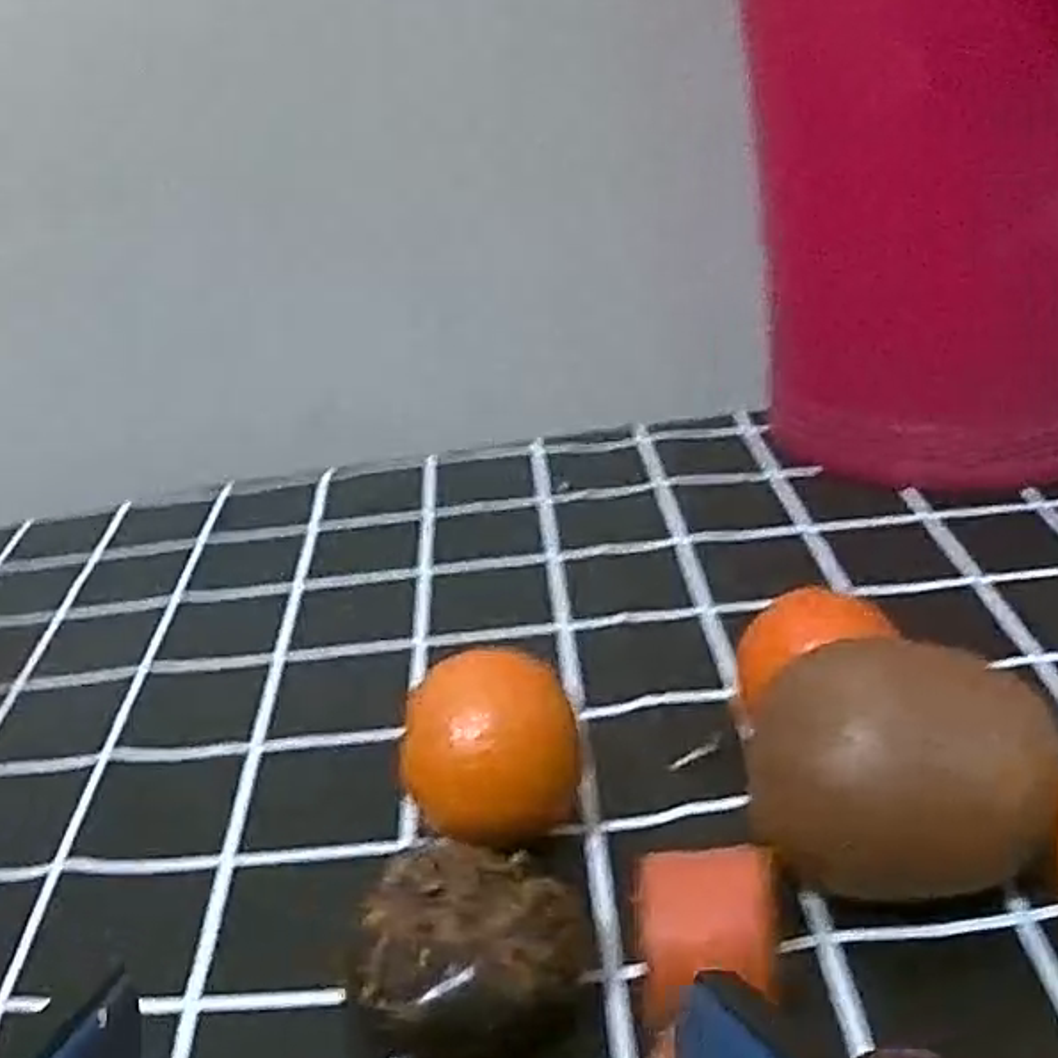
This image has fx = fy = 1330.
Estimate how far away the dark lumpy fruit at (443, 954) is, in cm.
22.0
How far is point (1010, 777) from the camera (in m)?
0.212
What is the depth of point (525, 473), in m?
0.461
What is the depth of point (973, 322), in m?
0.375
